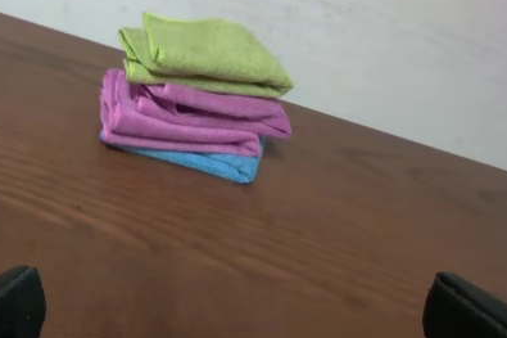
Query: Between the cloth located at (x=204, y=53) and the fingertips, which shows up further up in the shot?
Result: The cloth located at (x=204, y=53).
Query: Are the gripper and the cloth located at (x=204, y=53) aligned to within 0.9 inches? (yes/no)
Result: No.
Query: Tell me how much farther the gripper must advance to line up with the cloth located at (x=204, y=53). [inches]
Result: 12.4 inches.
